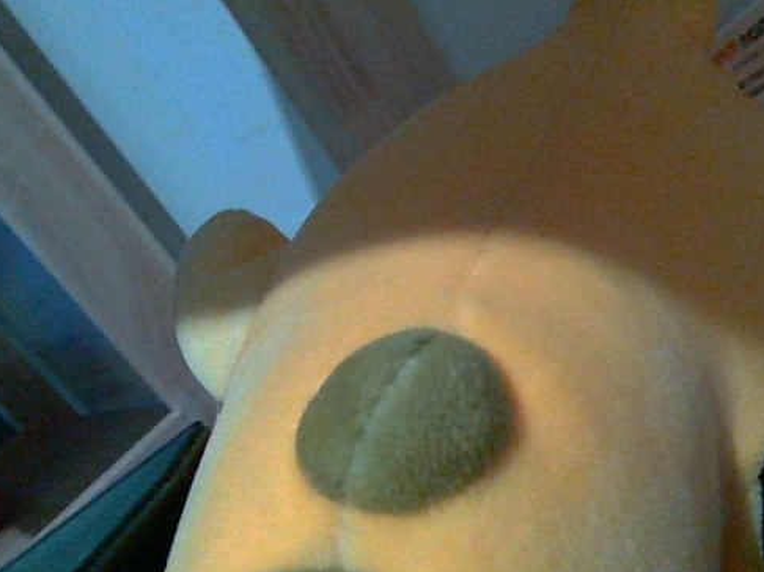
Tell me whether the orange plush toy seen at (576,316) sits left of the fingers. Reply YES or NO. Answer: NO
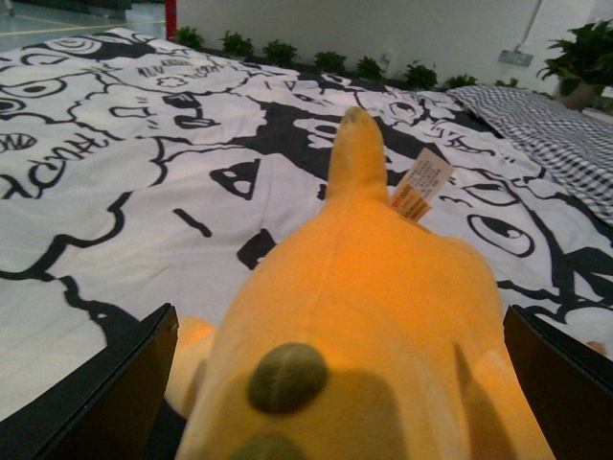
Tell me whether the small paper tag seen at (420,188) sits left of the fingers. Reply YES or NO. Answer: NO
